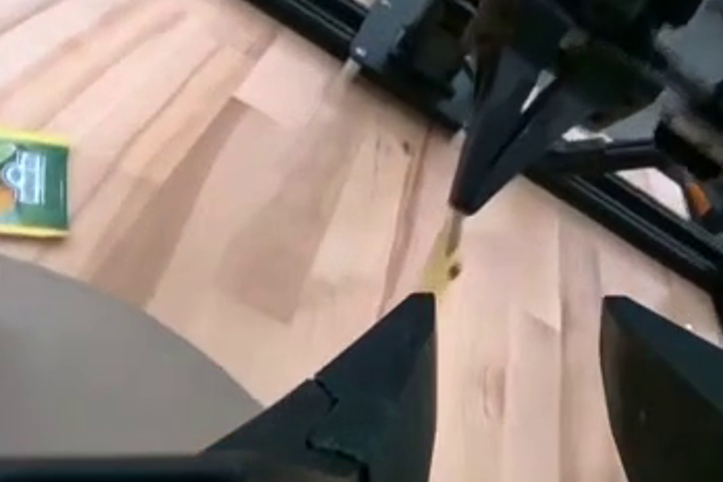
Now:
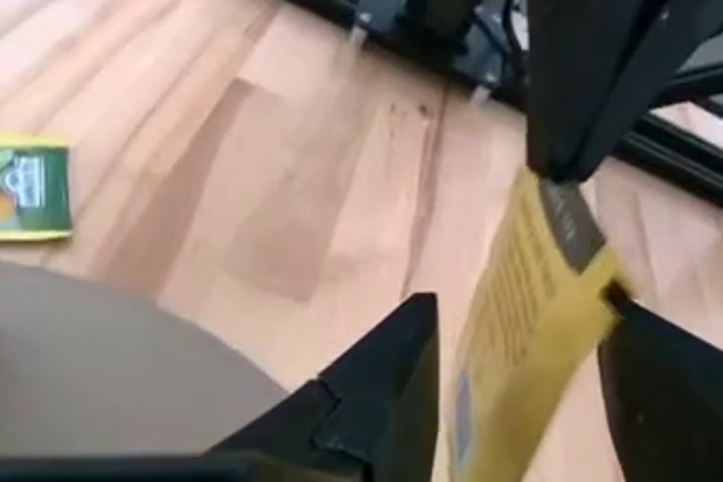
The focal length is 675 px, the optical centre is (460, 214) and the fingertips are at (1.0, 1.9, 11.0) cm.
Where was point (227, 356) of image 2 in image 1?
[209, 370]
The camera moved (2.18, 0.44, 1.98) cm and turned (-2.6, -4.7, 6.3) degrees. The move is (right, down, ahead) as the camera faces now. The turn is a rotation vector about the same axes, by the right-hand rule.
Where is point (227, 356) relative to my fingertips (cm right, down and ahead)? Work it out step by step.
Same point in image 1: (209, 370)
Lens distortion: small
Corrected for the turn = (209, 370) rotated by (2.6, 4.7, -6.3) degrees = (288, 357)
Shift in x = 288 - 227 = 61 px
Pixels from centre = 288 - 460 = -172 px
Depth = (focal length * move right - pixels from centre * move ahead) / shift = (675 * 2.18 - (-172) * 1.98) / 61 = (1471.5 - (-340.56)) / 61 = 1812.06 / 61 = 29.7 cm
Right of the camera = (x - centre x) * depth / focal length = (227 - 460) * 29.7 / 675 = -10.3 cm
Down from the camera = (y - centre y) * depth / focal length = (356 - 214) * 29.7 / 675 = 6.2 cm
From the fingertips = (right, down, depth) - fingertips = (-10.3, 6.2, 29.7) - (1.0, 1.9, 11.0) = (-11.3, 4.3, 18.7) cm
Between the fingers? no
